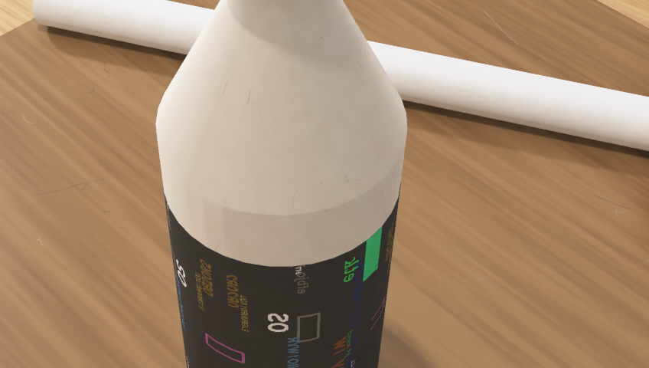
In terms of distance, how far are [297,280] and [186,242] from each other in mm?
34

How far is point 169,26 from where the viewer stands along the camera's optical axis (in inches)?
20.26

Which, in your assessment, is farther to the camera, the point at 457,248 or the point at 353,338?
the point at 457,248

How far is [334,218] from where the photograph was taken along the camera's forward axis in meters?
0.269

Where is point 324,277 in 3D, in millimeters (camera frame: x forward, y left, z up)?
(287, 0, -26)

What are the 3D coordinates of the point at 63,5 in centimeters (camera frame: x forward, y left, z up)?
(52.4, 13.3, 9.0)

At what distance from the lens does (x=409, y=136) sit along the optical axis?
0.498 m

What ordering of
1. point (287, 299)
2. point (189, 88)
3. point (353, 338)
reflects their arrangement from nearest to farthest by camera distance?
1. point (189, 88)
2. point (287, 299)
3. point (353, 338)

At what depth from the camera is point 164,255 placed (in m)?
0.446

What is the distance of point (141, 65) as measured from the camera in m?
0.527

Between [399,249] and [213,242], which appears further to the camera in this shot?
[399,249]

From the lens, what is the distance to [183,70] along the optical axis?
0.895ft

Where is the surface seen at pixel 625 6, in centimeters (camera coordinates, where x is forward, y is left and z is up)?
(57.4, -16.7, 9.8)

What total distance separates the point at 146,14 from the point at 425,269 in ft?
0.635

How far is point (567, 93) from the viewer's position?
0.485 metres

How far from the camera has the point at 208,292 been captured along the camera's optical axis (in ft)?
0.983

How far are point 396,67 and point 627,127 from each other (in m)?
0.111

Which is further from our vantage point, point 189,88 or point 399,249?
point 399,249

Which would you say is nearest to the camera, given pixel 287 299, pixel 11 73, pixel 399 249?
pixel 287 299

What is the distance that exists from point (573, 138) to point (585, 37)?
7.8cm

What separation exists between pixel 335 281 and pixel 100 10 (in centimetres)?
28.2

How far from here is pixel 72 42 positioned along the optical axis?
1.761 feet

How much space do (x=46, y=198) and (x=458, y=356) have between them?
0.645 ft
